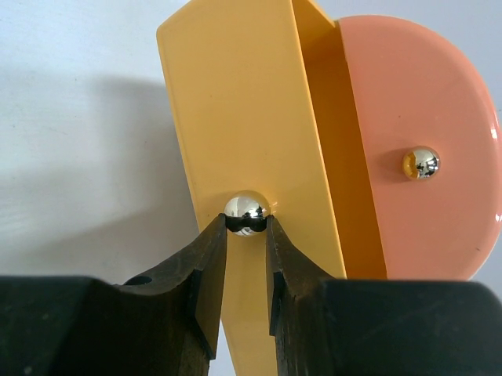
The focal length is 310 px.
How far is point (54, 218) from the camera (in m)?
0.202
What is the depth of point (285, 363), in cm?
7.6
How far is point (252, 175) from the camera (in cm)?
15.6
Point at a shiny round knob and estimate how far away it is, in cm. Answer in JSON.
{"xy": [420, 160], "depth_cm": 19.9}
